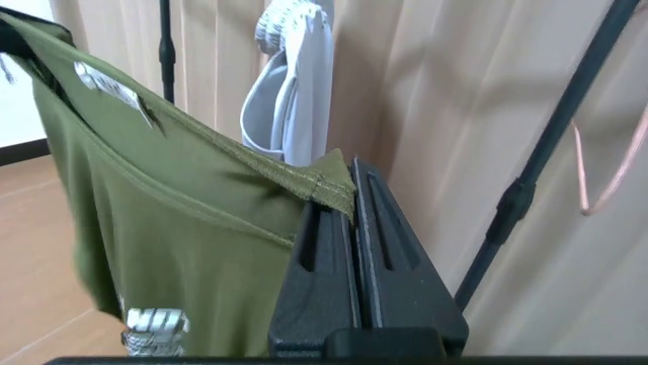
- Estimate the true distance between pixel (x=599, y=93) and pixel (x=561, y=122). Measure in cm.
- 31.6 cm
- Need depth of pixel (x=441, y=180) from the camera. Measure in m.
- 0.745 m
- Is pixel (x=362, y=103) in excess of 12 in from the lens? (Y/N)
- Y
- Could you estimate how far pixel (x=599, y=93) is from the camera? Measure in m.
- 0.547 m
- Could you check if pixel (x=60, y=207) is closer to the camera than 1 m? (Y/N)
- N
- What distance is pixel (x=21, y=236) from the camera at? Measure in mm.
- 1188 mm
